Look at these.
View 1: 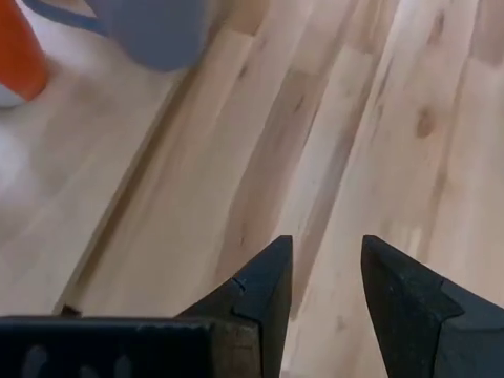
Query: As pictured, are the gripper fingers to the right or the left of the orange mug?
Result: Right
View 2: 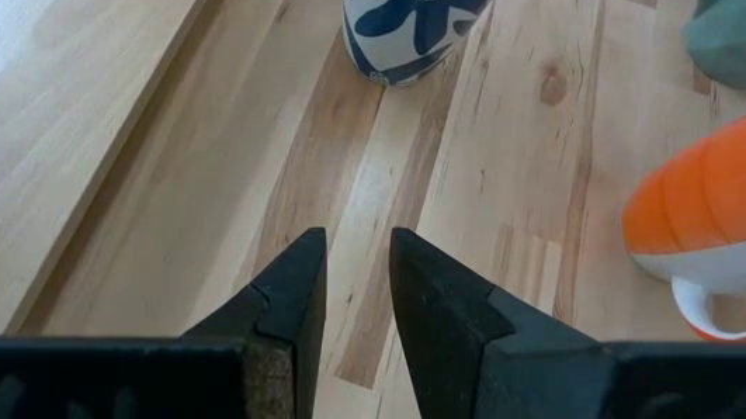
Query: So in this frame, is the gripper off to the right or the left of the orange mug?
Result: Left
